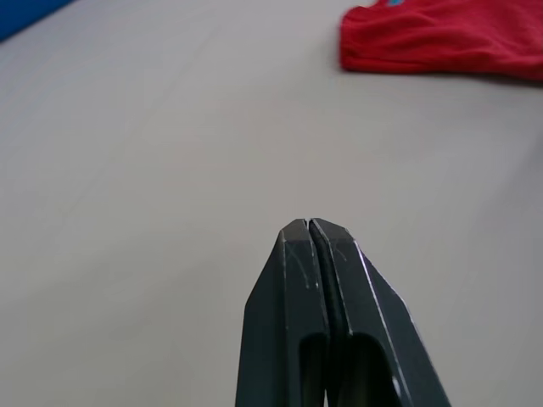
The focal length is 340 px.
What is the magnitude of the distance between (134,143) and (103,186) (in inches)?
1.71

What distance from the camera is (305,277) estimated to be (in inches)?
2.57

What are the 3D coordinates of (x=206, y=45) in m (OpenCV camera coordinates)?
(-0.067, -0.164, 0.345)

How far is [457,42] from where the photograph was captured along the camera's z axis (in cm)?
27.1

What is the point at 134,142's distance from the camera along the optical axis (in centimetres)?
24.9

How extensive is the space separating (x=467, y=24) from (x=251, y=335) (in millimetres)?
348

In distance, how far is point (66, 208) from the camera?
0.693 feet

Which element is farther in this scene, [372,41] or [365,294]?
[372,41]

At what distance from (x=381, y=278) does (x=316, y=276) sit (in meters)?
0.013

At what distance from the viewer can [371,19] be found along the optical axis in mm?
310

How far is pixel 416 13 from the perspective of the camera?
0.955ft

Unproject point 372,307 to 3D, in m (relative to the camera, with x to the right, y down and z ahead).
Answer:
(0.018, 0.019, 0.060)

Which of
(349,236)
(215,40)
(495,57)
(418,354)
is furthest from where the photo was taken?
(215,40)

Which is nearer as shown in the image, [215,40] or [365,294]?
[365,294]

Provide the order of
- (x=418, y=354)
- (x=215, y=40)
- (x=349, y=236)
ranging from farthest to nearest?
1. (x=215, y=40)
2. (x=349, y=236)
3. (x=418, y=354)

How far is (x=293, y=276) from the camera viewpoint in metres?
0.066

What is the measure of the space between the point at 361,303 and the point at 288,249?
19 mm

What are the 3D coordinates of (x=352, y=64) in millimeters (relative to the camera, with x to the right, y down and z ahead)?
(68, -116, 279)

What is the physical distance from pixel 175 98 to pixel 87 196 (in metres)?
0.113

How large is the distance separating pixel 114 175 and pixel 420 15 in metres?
0.288

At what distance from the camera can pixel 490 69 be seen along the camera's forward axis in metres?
0.256

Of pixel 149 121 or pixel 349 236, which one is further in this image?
pixel 149 121

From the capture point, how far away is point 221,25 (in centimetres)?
37.4
